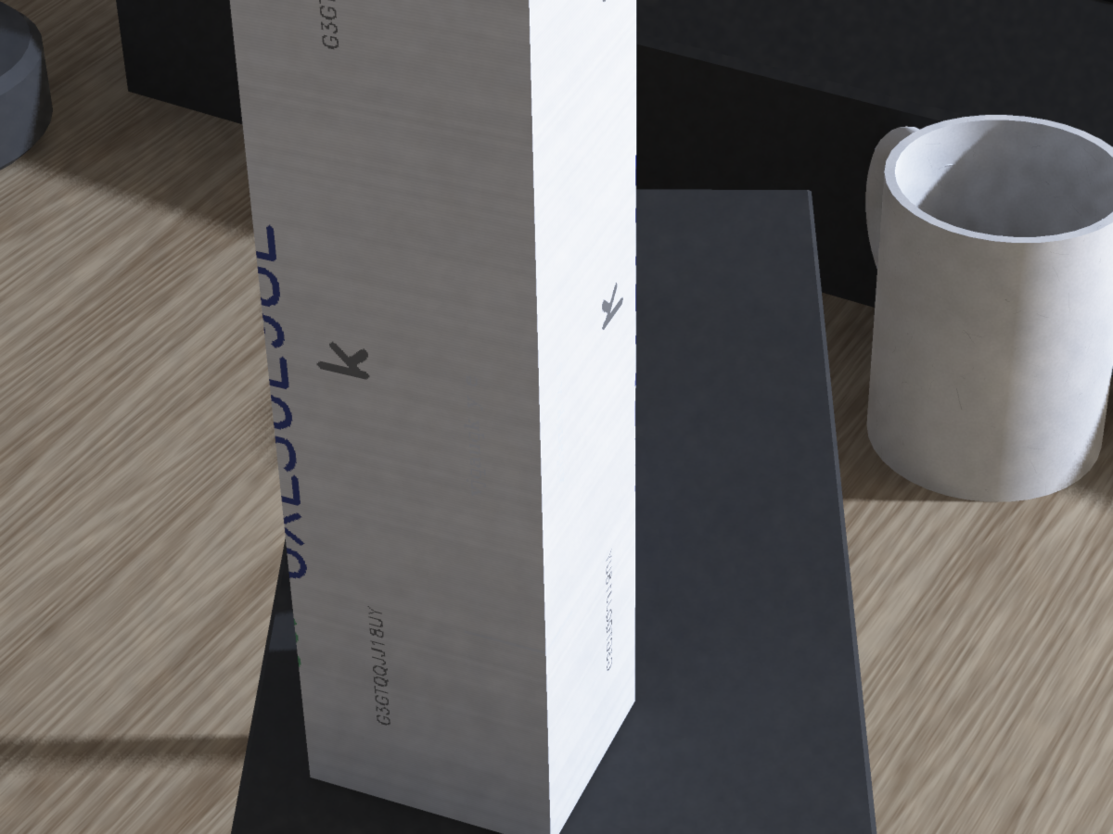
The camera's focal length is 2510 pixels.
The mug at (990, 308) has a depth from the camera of 704 millimetres.
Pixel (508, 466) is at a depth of 374 millimetres.
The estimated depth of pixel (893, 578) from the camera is 716 millimetres.
